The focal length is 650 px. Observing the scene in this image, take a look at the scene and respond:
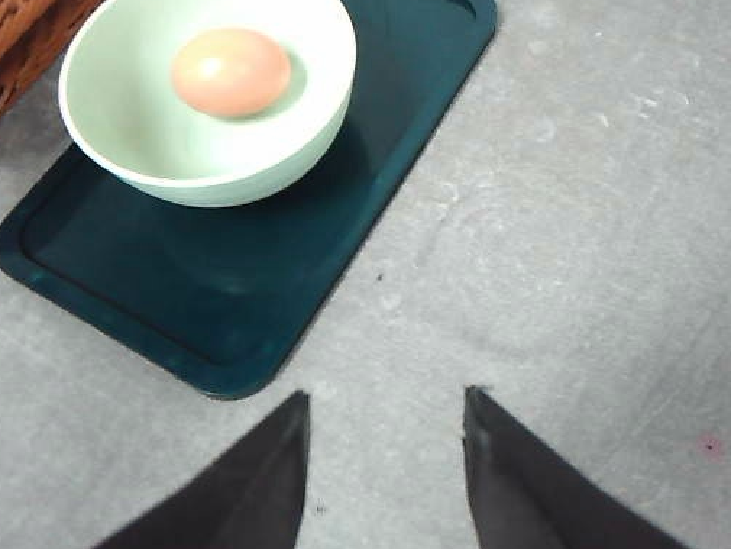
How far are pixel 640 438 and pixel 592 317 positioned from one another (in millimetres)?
55

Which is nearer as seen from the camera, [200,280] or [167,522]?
[167,522]

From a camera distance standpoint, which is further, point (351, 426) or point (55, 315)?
point (55, 315)

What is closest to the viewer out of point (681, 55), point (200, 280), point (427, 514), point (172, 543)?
point (172, 543)

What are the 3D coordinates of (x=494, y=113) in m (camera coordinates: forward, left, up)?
(0.345, -0.069, 0.086)

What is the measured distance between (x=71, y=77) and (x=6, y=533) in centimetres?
19.8

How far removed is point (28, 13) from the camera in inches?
12.66

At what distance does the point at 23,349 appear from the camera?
31.4 centimetres

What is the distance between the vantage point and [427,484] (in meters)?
0.276

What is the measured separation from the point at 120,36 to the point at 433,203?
0.173 m

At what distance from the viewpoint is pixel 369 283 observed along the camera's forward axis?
12.34 inches

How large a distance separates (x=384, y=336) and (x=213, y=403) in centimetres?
8.2

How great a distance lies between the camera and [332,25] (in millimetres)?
304

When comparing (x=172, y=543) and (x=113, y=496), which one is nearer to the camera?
(x=172, y=543)

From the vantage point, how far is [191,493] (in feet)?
0.288

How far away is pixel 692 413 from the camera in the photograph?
278mm

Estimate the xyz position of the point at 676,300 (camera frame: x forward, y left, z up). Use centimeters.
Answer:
(29.8, -14.3, -1.2)

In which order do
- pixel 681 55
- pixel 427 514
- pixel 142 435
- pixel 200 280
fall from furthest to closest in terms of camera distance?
pixel 681 55, pixel 200 280, pixel 142 435, pixel 427 514

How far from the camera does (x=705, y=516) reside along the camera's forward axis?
0.860 ft

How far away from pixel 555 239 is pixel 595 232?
2.0 cm

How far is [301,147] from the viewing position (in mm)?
276

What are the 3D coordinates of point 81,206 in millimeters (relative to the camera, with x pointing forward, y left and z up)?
(339, 145, 35)

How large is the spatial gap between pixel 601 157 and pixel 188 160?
21.0 centimetres
